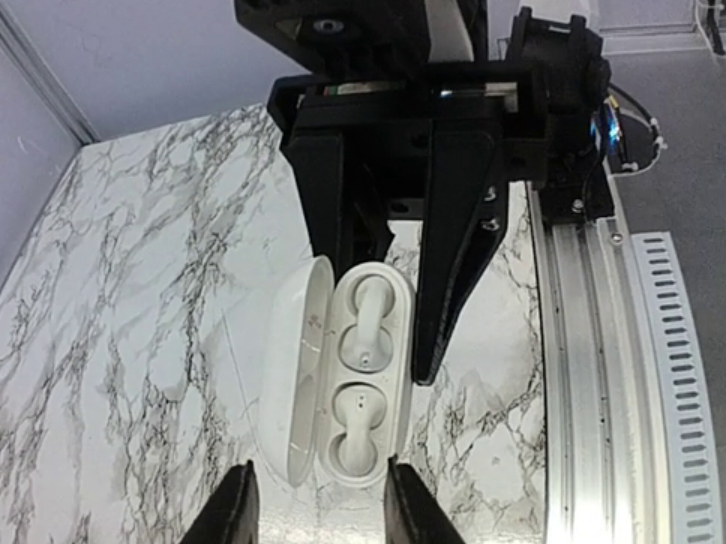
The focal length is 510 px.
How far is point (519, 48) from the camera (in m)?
0.376
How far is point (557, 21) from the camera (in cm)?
35.7
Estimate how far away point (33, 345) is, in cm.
55.2
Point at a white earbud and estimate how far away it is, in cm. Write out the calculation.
Position in the image: (365, 345)
Opposite edges: (366, 372), (368, 278)
Size in the image = √((368 − 366)² + (372 − 278)²) = 94 px
True size ≈ 2.7 cm
Depth = focal length × true size / size in the image = 510 × 2.7 / 94 = 14.6 cm
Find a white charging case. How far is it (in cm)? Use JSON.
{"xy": [312, 312], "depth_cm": 13.7}
